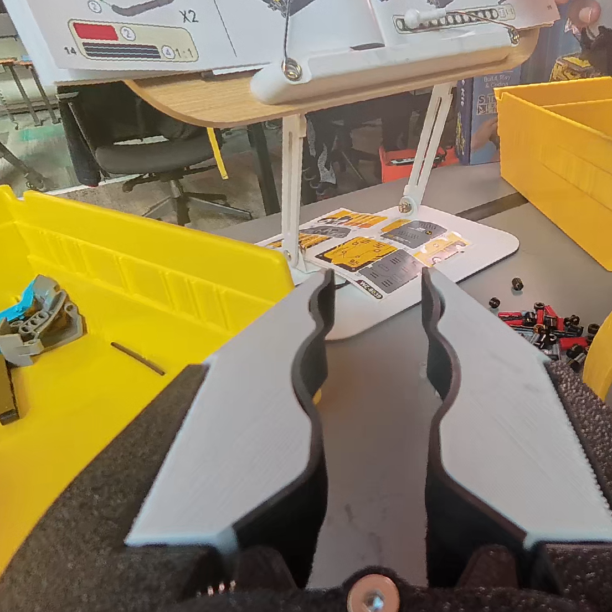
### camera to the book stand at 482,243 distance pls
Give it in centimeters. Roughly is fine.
39 centimeters.

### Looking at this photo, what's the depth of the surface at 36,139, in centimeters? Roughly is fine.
418 centimeters.

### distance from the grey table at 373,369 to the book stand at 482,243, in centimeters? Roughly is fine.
19 centimeters.

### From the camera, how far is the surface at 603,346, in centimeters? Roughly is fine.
16 centimeters.

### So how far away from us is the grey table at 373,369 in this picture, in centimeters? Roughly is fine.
28 centimeters.

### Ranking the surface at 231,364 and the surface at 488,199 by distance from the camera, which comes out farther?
The surface at 488,199.

